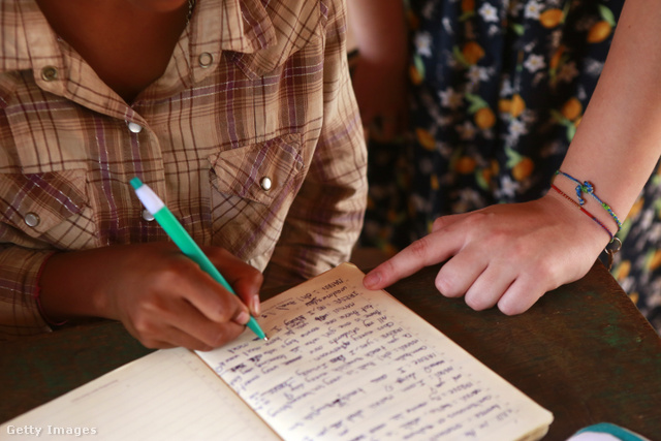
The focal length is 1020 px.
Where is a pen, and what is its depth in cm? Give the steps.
Location: (183, 240)
Opposite edges: (133, 178), (268, 339)
Apparent size = √((268 - 133)² + (339 - 178)²) = 210 px
Real size ≈ 11.6 cm
Depth = focal length · real size / apparent size = 1020 · 11.6 / 210 = 56.3 cm
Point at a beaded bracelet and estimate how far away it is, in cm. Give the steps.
Location: (614, 239)
Opposite edges: (553, 184), (617, 252)
Apparent size = √((617 - 553)² + (252 - 184)²) = 93 px
Real size ≈ 6.6 cm
Depth = focal length · real size / apparent size = 1020 · 6.6 / 93 = 72.4 cm
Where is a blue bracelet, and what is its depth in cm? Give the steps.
Location: (592, 193)
Opposite edges: (558, 170), (621, 223)
Apparent size = √((621 - 558)² + (223 - 170)²) = 82 px
Real size ≈ 5.6 cm
Depth = focal length · real size / apparent size = 1020 · 5.6 / 82 = 69.7 cm
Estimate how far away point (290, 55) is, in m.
0.710
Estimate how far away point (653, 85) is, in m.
0.682
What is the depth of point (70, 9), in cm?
62.7
